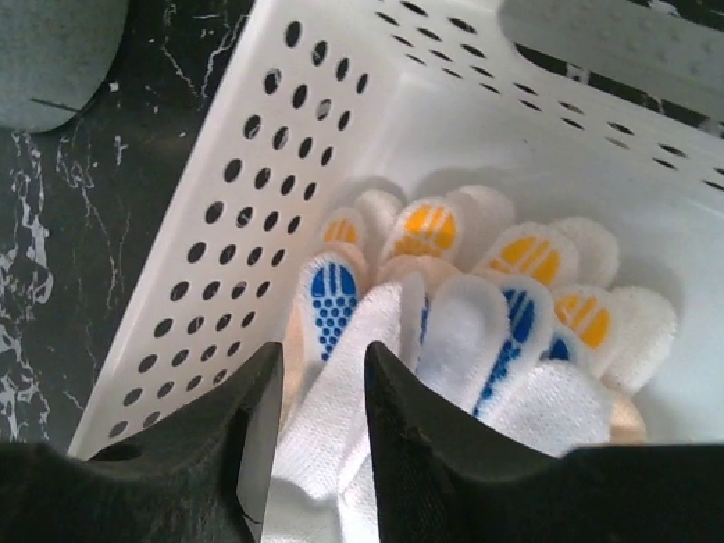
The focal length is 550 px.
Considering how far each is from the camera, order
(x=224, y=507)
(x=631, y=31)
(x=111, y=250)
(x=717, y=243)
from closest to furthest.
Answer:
1. (x=224, y=507)
2. (x=631, y=31)
3. (x=717, y=243)
4. (x=111, y=250)

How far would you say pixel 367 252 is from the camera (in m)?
0.21

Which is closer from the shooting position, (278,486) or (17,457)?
(17,457)

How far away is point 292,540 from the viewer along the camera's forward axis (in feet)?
0.62

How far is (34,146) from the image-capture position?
1.028 feet

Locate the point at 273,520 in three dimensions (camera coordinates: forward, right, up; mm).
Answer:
(190, -32, -89)

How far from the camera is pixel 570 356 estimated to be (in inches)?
6.36

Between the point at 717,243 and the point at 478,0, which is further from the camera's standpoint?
the point at 717,243

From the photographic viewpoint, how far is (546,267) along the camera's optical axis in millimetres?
184

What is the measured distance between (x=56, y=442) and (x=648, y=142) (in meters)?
0.33

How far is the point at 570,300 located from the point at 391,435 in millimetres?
110

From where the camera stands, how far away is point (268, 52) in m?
0.16

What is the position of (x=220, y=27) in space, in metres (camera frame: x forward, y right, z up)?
(0.259, -0.068, 0.117)

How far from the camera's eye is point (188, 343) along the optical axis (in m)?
0.20

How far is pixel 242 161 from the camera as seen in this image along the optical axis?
0.564 ft

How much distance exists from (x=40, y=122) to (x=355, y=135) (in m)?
0.19

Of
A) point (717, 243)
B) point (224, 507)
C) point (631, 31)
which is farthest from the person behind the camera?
point (717, 243)

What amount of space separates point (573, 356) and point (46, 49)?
0.865ft

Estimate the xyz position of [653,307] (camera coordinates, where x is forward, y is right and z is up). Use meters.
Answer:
(0.175, 0.092, -0.011)

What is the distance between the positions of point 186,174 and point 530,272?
11.6 centimetres

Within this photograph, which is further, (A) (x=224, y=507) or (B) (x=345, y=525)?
(B) (x=345, y=525)

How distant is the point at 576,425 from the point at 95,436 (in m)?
0.16

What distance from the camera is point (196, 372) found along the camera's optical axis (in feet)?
0.70
